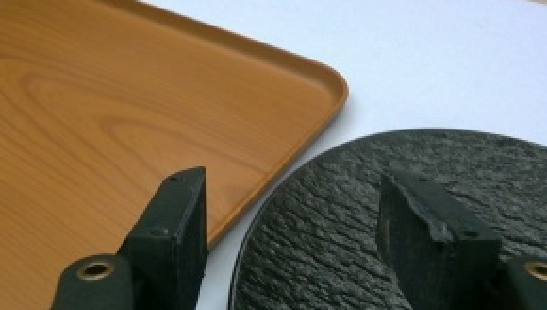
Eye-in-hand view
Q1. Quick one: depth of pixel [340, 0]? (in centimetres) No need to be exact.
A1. Roughly 40 cm.

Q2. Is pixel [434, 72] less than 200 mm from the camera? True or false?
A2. False.

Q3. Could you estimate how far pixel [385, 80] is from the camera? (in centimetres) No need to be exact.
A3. Roughly 30 cm.

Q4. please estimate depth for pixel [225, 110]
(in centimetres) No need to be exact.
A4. Roughly 26 cm.

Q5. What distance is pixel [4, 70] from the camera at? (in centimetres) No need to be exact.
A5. Roughly 29 cm.

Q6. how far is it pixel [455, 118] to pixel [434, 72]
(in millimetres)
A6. Roughly 53 mm.

